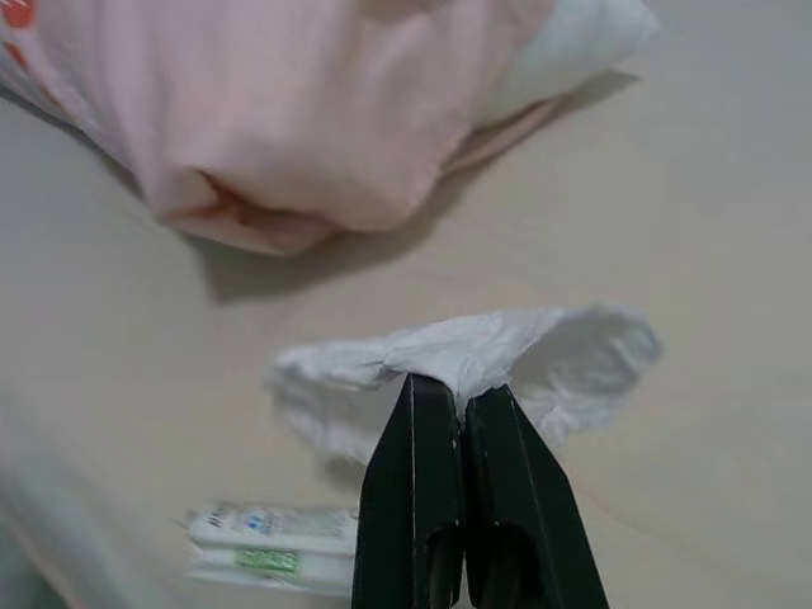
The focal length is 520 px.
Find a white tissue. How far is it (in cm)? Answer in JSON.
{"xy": [571, 364], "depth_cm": 12.3}
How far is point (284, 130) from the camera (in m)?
0.21
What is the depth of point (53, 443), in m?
0.23
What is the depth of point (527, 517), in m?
0.07
